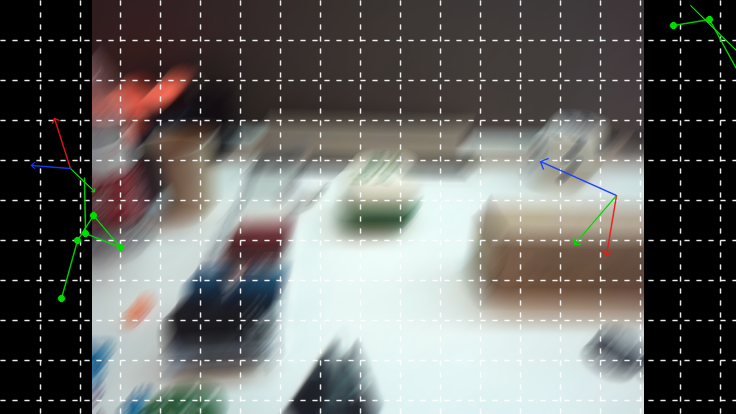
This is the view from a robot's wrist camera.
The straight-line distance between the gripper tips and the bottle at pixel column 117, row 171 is 0.37 meters.
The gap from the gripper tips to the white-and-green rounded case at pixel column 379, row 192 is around 0.36 meters.
